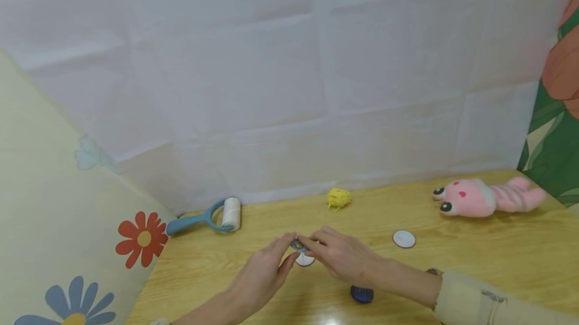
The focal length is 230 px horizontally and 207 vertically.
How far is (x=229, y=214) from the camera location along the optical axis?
65.0 centimetres

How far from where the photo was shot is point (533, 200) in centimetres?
47.7

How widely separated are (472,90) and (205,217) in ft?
2.426

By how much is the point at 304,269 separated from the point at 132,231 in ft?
1.346

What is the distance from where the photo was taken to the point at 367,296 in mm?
438

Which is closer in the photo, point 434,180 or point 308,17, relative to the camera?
point 308,17

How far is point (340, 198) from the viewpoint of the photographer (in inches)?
24.50

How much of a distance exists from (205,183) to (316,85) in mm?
425

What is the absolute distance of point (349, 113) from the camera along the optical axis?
537 mm

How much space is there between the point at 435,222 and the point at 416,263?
13.3 cm

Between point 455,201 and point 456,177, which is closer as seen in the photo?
point 455,201

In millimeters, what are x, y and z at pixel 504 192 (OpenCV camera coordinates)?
(486, 75, 493)

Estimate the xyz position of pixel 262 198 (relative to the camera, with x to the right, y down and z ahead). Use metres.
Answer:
(-0.079, 0.121, 0.711)

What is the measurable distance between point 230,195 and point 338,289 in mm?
416

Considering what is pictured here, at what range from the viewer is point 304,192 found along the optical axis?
68.9cm

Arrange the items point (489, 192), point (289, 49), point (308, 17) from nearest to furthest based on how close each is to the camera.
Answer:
point (308, 17), point (289, 49), point (489, 192)

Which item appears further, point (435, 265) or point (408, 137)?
point (408, 137)

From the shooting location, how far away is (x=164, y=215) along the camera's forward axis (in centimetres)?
68.9

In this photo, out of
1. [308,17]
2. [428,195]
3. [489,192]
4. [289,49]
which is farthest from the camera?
[428,195]

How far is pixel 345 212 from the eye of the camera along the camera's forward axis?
24.42 inches

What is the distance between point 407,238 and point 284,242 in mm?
316

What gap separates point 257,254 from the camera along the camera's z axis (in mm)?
356

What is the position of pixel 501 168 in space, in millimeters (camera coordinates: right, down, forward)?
(586, 18, 604)
